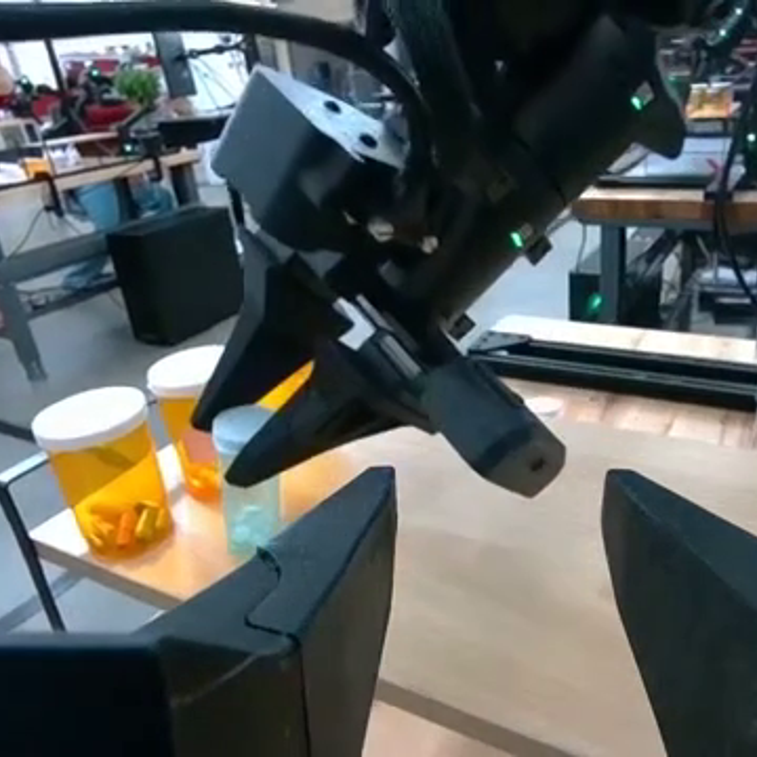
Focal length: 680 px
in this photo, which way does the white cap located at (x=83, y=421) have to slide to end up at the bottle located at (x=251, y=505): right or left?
Right.
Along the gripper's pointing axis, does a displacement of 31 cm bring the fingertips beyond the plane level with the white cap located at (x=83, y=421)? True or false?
True.
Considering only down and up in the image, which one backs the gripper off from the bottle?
Up.
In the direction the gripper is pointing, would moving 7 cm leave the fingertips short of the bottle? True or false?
True.
